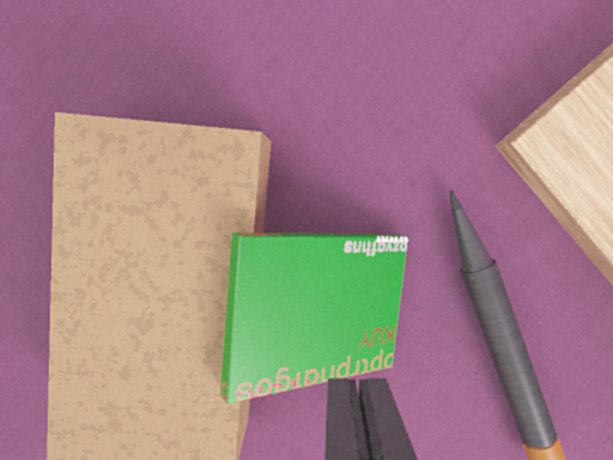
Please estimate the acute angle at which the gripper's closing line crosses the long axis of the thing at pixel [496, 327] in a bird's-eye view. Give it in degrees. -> 68
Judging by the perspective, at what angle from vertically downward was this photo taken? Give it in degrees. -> 7
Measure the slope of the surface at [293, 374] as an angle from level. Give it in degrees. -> 33
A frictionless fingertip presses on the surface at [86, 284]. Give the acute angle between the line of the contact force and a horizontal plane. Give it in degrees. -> 90
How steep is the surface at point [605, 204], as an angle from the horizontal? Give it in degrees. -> 0
